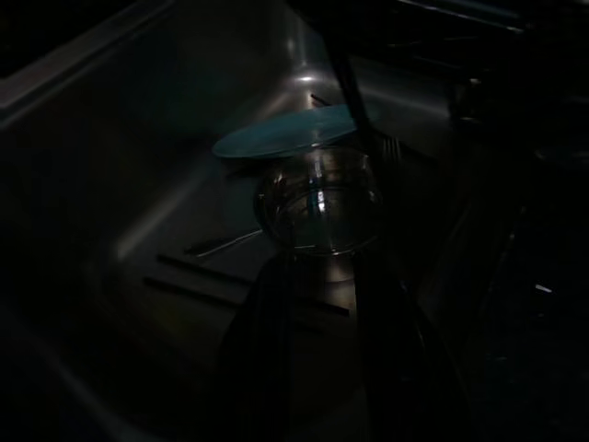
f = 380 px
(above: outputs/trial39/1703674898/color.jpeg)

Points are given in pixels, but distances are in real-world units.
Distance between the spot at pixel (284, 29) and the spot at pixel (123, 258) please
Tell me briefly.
Roughly 34.8 centimetres.
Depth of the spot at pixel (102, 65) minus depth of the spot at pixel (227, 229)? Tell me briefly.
Approximately -9.0 centimetres.
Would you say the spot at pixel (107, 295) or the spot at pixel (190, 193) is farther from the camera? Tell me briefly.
The more distant is the spot at pixel (190, 193).
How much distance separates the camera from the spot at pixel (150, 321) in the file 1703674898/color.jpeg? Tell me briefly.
37.3 centimetres from the camera.
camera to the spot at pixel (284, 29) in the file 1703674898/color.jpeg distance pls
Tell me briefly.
Its depth is about 48.7 centimetres.
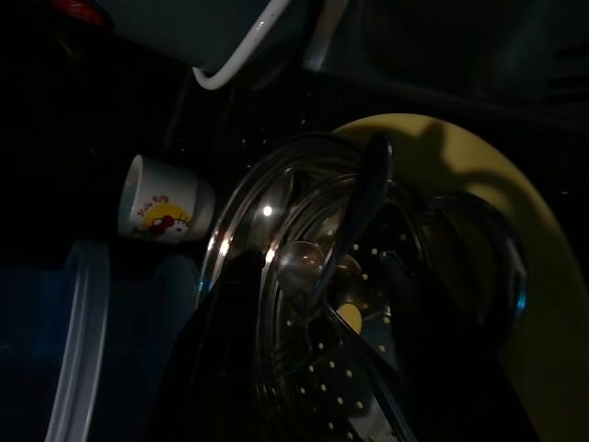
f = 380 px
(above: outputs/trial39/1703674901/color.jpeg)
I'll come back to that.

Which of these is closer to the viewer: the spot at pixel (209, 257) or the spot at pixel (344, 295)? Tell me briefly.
Looks like the spot at pixel (344, 295).
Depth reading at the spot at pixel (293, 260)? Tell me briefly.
The spot at pixel (293, 260) sits about 19.4 centimetres away.
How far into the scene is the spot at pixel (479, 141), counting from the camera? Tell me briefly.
Around 14.5 centimetres.
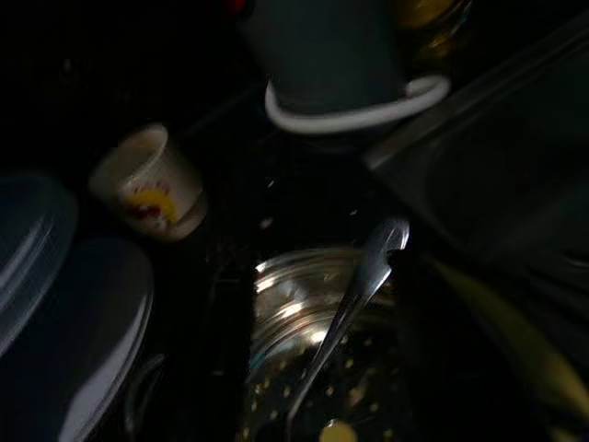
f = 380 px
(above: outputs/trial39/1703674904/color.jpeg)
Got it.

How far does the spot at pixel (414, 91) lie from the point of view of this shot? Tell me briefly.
Its depth is about 32.3 centimetres.
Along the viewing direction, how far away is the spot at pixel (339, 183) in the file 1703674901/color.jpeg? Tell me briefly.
About 18.0 centimetres from the camera.
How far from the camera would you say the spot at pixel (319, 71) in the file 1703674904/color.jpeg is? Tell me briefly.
It's about 29.2 centimetres away.
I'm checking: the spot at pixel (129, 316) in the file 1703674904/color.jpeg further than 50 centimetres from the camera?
no
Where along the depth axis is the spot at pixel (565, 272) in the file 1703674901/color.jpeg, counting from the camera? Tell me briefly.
It's 11.4 centimetres away.
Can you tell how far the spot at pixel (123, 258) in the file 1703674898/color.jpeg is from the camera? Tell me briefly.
Close to 41.3 centimetres.
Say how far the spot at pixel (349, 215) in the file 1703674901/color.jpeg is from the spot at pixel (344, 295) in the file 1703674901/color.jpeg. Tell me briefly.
That's roughly 6.7 centimetres.
